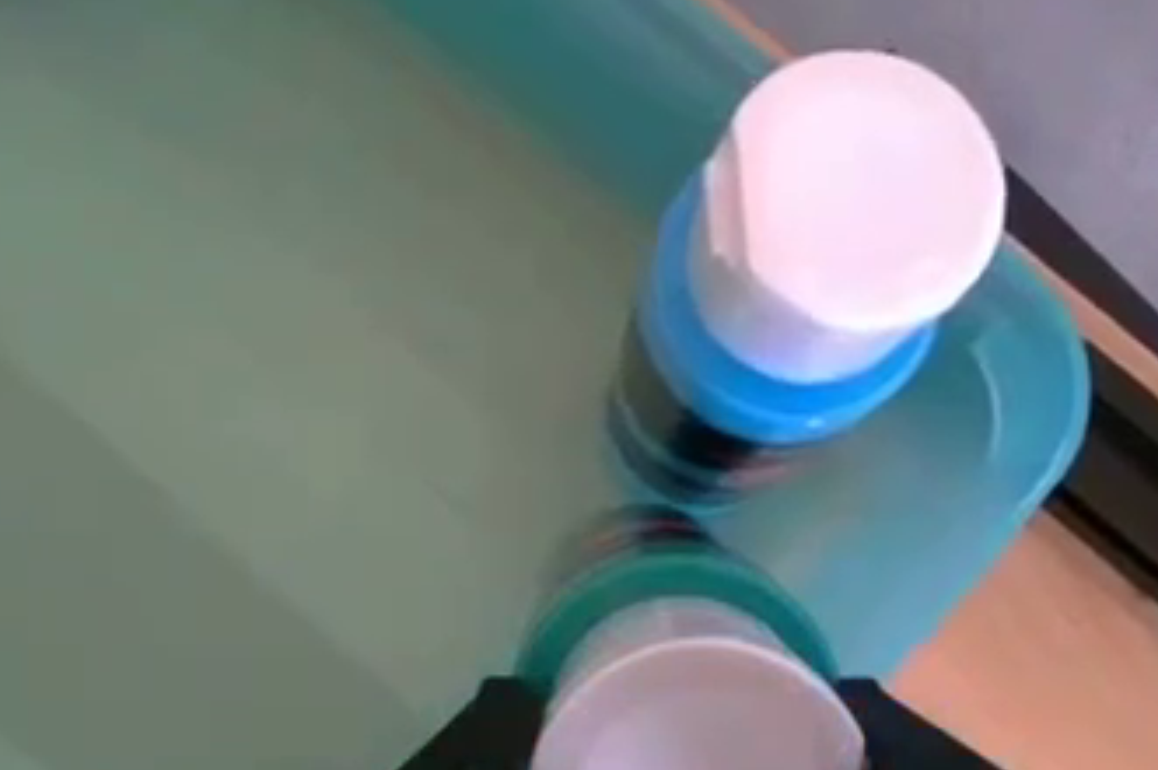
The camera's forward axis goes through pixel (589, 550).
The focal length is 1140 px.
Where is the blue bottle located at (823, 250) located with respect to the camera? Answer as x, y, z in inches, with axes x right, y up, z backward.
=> (0.8, 1.0, -3.8)
